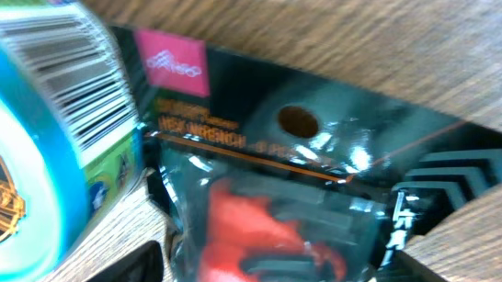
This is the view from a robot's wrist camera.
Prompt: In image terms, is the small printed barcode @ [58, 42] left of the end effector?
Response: Yes.

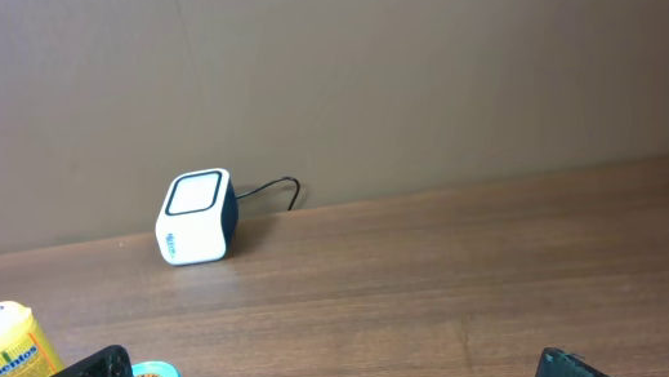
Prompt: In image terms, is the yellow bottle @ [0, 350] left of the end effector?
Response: Yes.

